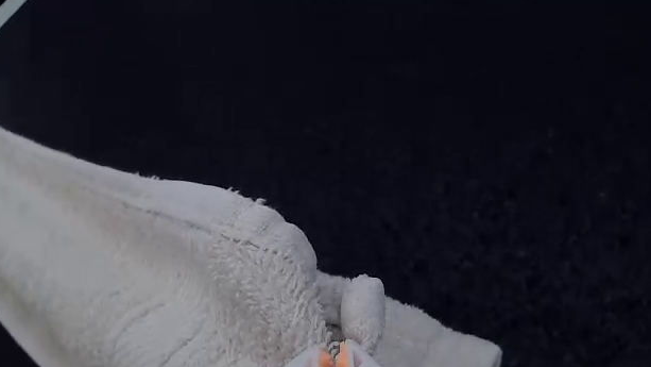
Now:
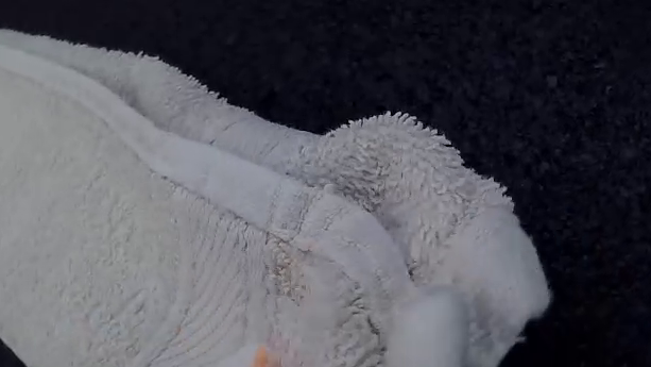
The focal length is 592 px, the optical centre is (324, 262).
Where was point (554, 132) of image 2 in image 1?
[474, 245]
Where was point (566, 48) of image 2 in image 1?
[487, 194]
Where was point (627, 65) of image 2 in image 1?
[525, 201]
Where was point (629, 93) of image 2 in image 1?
[525, 218]
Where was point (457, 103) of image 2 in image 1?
[415, 231]
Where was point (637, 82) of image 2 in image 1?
[531, 211]
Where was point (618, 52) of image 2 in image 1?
[521, 194]
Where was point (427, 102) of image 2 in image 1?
[397, 231]
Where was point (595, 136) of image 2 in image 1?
[500, 246]
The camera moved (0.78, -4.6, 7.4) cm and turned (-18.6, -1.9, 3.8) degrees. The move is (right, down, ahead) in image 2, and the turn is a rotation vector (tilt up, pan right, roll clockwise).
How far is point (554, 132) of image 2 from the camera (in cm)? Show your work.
In image 1: (474, 245)
Lens distortion: too large to triangulate
Depth: about 11.5 cm
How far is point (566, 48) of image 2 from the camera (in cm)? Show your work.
In image 1: (487, 194)
Lens distortion: too large to triangulate
Depth: about 11.7 cm
